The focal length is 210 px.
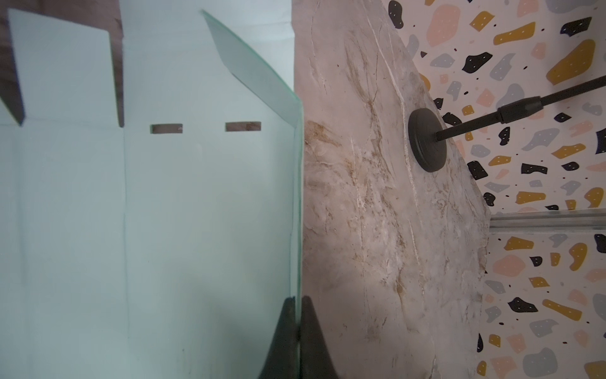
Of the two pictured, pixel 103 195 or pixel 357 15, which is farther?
pixel 357 15

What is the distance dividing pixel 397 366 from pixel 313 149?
0.279m

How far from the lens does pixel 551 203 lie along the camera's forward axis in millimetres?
502

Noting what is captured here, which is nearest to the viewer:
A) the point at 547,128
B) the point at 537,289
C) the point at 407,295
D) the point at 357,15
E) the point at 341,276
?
the point at 341,276

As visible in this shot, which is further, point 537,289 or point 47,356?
point 537,289

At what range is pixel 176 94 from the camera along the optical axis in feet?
0.372

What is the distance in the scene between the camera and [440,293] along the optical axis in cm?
35.8

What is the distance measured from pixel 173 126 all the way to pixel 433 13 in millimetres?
504

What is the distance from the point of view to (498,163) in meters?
0.504

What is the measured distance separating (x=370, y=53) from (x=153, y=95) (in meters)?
0.343

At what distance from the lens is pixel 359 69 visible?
0.323 metres

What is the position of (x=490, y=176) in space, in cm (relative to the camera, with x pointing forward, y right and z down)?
(53.2, 48.3, -2.6)

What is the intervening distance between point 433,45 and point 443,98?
0.354 feet

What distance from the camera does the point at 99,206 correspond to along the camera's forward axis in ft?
0.360

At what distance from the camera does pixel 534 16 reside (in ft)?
1.109

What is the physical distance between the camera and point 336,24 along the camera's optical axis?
0.307m

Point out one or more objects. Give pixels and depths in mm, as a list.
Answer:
- black microphone stand [427, 140]: 377 mm

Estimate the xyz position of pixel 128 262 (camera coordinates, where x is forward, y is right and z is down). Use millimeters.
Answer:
(112, -90, 37)
